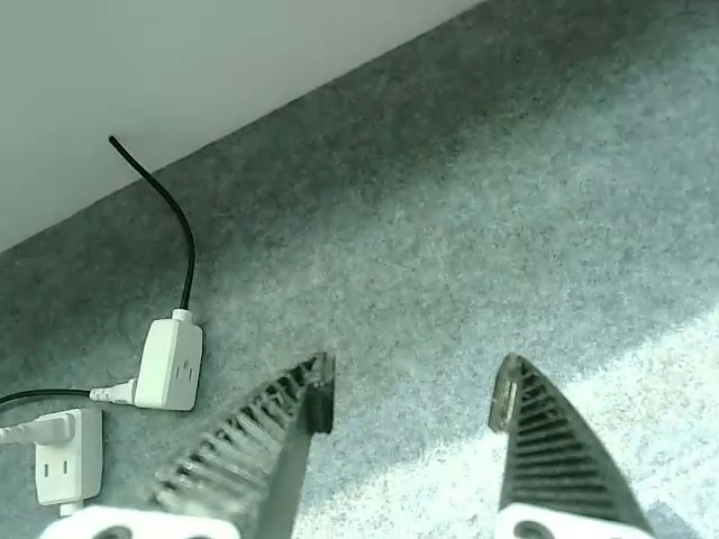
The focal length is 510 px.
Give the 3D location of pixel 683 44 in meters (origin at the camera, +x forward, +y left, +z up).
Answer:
(0.305, -0.187, 0.136)

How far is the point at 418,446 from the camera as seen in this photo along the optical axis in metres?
0.264

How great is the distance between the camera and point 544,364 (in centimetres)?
26.5

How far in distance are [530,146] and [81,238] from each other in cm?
30.8

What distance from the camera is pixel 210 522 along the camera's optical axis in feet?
0.246

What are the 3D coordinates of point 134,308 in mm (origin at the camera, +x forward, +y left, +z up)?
(329, 155, -25)

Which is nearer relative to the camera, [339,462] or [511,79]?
[339,462]

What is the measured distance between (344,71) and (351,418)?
0.236 meters

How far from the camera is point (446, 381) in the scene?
0.273 meters

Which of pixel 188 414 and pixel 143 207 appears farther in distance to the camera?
pixel 143 207

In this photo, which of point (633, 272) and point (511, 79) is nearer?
point (633, 272)

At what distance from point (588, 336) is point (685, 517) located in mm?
91

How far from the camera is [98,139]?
32.3 cm

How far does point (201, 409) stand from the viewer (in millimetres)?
295

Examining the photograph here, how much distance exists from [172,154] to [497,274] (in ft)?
0.783

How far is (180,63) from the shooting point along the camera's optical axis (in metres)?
0.300

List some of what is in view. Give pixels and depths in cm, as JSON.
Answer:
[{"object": "slotted socket", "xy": [56, 456], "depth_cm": 28.8}, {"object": "pale wall", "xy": [169, 69], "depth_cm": 30.0}]

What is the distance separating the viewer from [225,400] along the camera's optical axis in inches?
11.56
